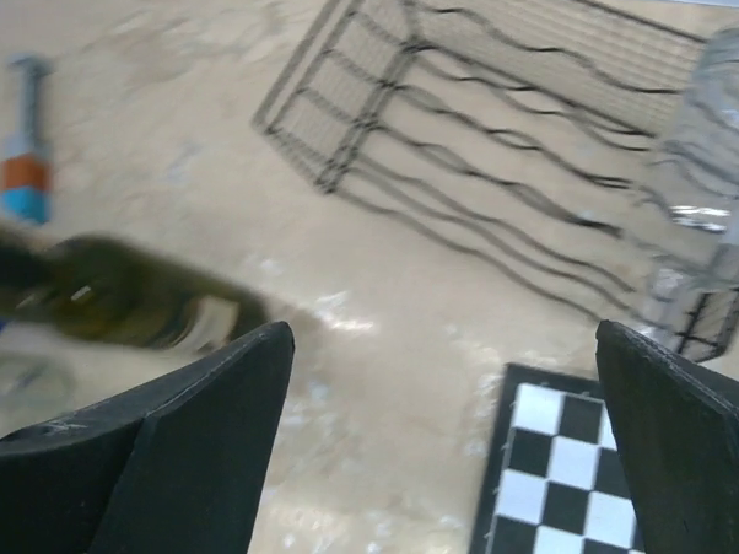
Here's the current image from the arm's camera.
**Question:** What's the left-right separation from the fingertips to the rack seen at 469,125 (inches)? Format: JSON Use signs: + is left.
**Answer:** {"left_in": -1.0}

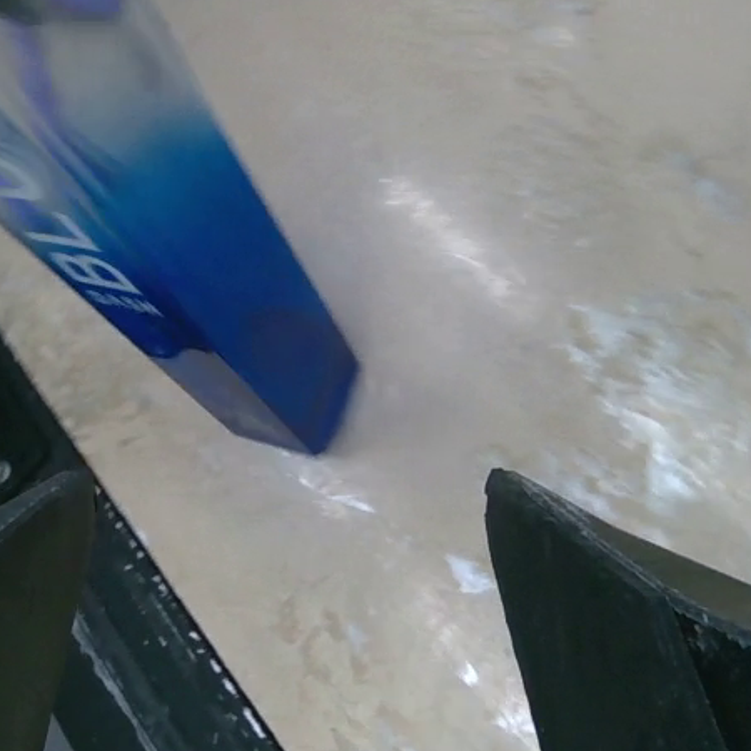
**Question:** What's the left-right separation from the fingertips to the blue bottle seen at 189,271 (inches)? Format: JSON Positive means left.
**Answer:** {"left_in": 1.3}

